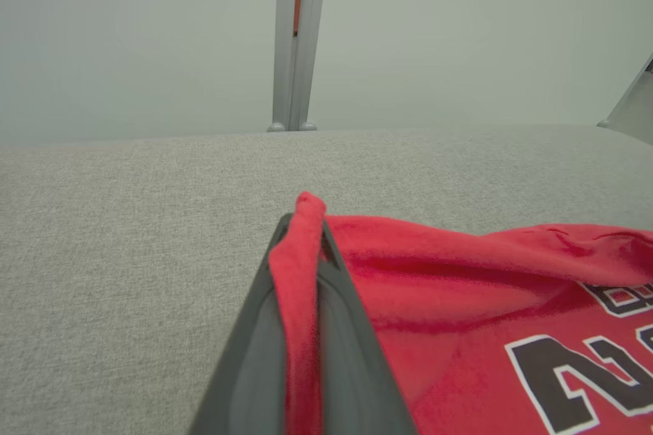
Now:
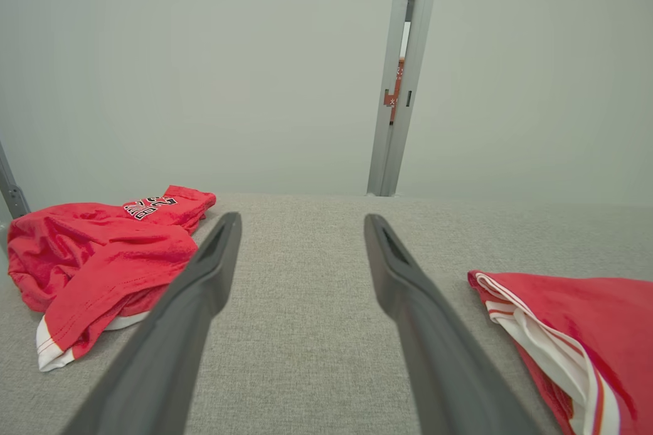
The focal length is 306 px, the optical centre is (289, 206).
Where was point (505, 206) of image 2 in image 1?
[441, 136]
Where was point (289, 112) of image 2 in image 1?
[145, 7]
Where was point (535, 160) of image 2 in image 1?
[458, 74]
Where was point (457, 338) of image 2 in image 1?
on the gripper
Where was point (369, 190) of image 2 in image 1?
[275, 119]
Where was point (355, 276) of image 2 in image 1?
[227, 310]
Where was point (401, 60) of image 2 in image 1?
out of view
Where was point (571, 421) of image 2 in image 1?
out of view
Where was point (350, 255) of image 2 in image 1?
[221, 260]
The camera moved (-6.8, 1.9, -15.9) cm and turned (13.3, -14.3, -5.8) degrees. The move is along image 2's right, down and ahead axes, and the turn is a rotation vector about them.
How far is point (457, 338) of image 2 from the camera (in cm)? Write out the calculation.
In image 1: it moves with the camera, so can't triangulate
Depth by eye: about 6.2 cm
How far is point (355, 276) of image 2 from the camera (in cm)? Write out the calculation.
In image 1: (227, 310)
Lens distortion: small
Without the rotation = (227, 310) rotated by (-13.3, 14.3, 5.8) degrees = (287, 390)
Disparity in y = 390 - 276 = 114 px
Pixels from centre = 390 - 206 = 184 px
Depth = (focal length * move down - pixels from centre * move ahead) / disparity = (306 * 1.9 - 184 * (-15.9)) / 114 = (581.4 - (-2925.6)) / 114 = 3507 / 114 = 30.8 cm
